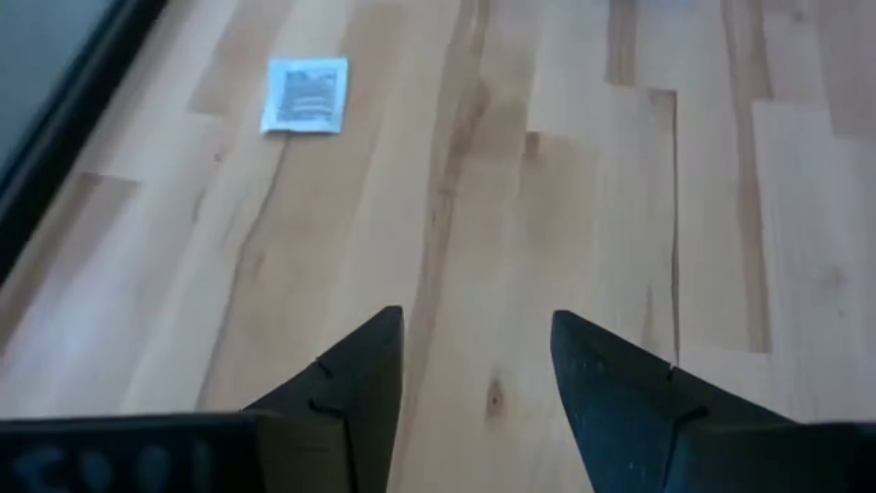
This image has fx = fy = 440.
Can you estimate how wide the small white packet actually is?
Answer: About 51mm across.
